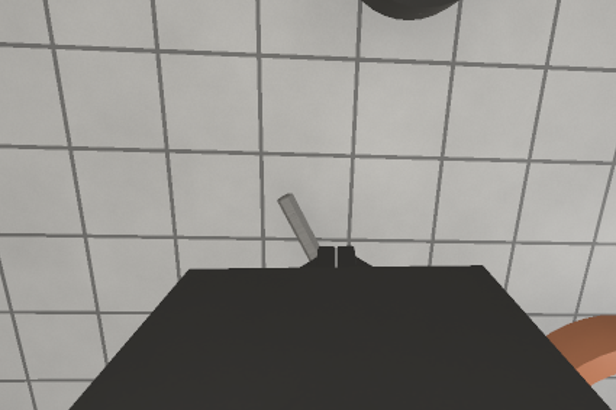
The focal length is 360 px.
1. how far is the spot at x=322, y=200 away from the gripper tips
29 millimeters
